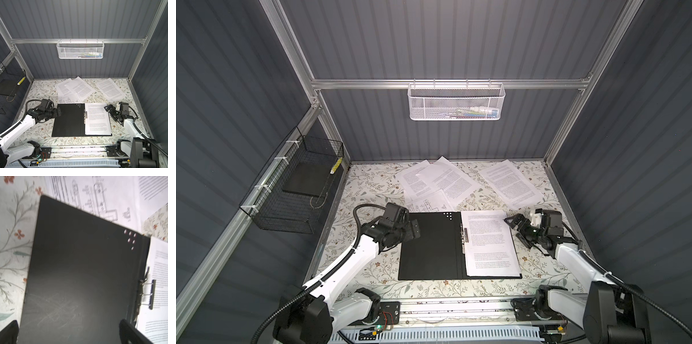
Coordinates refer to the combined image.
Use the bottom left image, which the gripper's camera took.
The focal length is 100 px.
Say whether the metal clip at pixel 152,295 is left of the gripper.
No
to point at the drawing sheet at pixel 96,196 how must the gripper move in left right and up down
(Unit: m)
0.059 metres to the right, then 0.114 metres up
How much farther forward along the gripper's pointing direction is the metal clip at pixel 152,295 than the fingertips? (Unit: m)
0.145 metres
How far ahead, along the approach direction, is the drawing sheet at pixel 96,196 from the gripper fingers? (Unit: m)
0.182 metres
